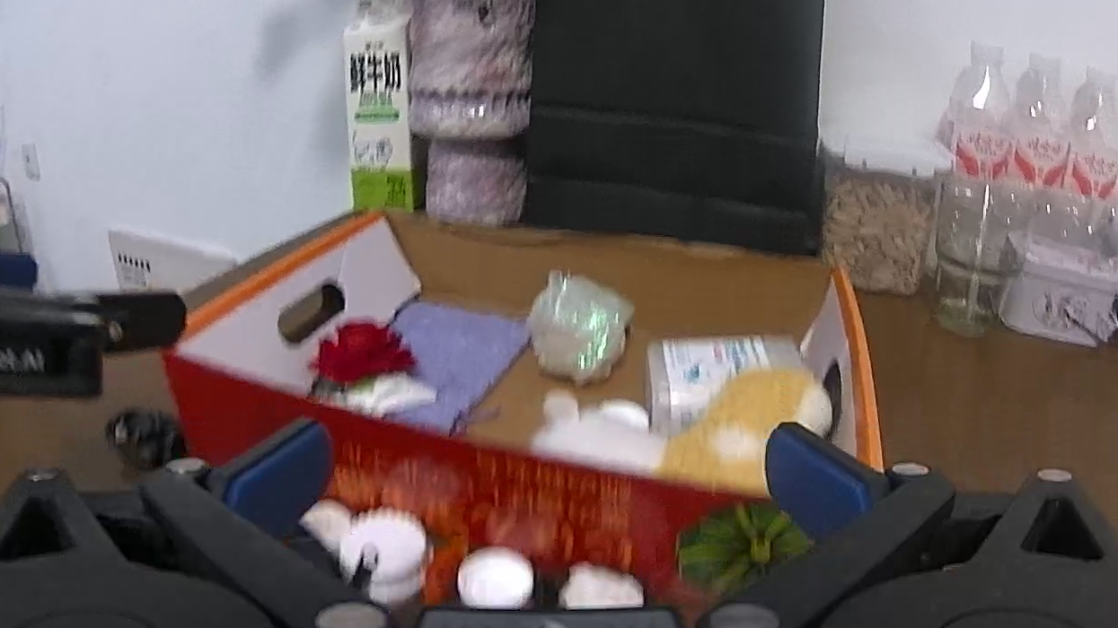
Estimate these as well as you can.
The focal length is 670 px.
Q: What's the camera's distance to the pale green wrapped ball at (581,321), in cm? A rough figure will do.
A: 38 cm.
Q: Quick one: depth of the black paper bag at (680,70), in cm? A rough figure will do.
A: 54 cm.
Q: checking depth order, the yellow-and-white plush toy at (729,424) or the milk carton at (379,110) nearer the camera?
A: The yellow-and-white plush toy.
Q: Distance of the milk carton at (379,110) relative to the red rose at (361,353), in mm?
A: 398 mm.
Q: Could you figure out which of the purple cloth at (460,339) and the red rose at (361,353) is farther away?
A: The purple cloth.
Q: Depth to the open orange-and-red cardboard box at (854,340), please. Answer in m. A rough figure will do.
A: 0.31 m.
